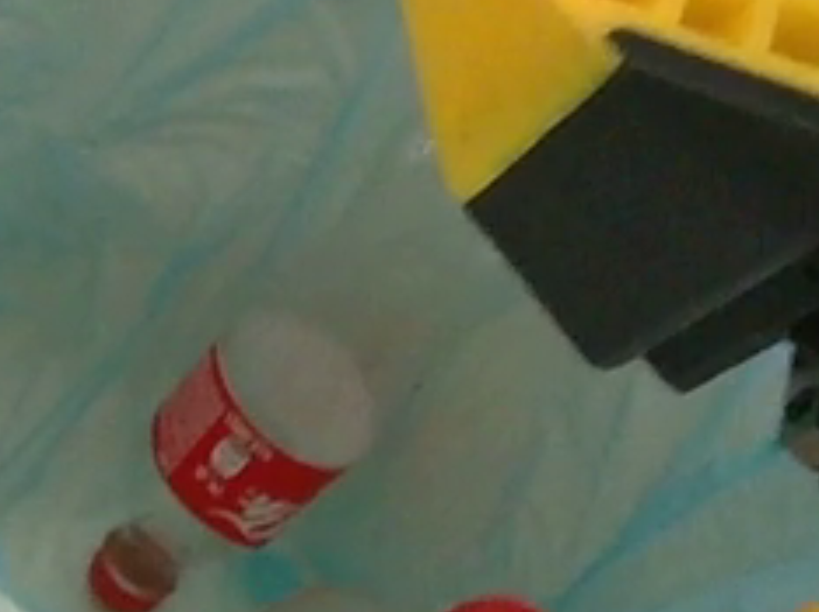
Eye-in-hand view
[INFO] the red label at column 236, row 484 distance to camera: 17.3 in
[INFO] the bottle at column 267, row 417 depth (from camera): 17.2 in
